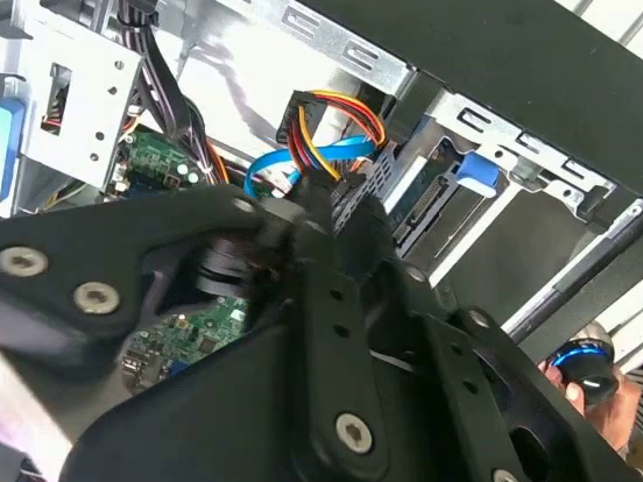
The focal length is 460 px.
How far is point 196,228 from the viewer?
3.69 inches

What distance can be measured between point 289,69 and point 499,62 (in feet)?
0.654

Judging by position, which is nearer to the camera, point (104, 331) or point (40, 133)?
point (104, 331)

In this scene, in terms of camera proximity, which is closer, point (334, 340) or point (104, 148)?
point (334, 340)

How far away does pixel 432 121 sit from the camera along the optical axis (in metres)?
0.207

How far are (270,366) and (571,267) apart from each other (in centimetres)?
17.1

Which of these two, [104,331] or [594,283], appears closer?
[104,331]

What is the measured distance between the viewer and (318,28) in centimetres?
14.7

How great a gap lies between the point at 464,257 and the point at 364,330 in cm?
25.2

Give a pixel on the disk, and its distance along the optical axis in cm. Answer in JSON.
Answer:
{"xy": [432, 195], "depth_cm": 20.1}

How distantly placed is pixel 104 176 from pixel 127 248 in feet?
0.399

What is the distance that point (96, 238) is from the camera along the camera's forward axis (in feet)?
0.256

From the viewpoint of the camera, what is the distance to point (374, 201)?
0.507 feet

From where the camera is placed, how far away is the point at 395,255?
0.130 m

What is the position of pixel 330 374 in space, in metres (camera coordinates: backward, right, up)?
(-0.071, 0.001, -0.020)

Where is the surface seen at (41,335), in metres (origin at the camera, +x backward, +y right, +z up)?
(-0.062, -0.038, -0.013)

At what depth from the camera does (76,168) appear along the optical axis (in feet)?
0.601

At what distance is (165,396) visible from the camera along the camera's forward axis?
64 millimetres
